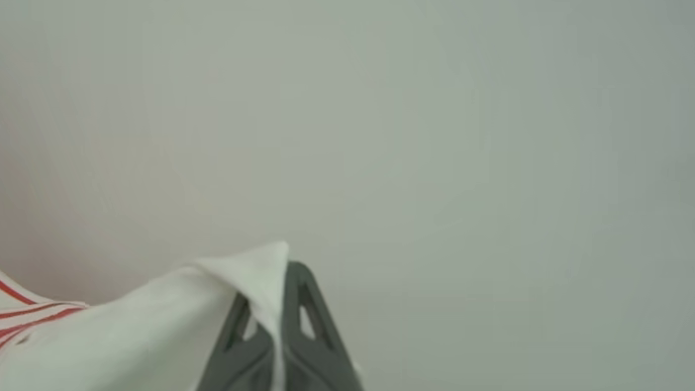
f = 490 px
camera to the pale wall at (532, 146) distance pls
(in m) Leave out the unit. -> 0.28
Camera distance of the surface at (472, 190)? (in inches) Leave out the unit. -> 11
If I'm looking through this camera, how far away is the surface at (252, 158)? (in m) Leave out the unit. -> 0.29
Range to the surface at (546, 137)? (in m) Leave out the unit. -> 0.28
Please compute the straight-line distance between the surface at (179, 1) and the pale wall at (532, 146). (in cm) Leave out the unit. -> 21
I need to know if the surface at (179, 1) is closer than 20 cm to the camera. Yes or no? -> no
